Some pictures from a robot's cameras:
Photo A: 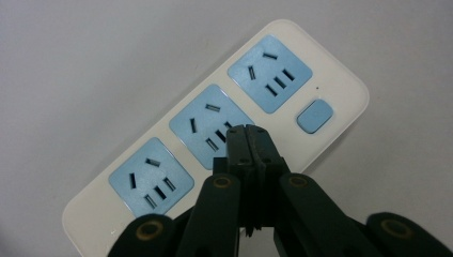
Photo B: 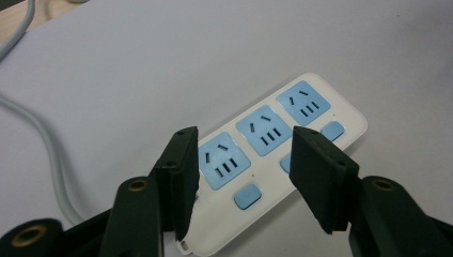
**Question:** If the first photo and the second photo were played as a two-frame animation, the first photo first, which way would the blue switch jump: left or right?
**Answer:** Left

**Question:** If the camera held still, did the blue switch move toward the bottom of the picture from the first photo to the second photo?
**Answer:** Yes

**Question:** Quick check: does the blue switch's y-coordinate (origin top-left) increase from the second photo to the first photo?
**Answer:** No

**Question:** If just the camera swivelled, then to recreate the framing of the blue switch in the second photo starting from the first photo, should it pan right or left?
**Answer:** Right

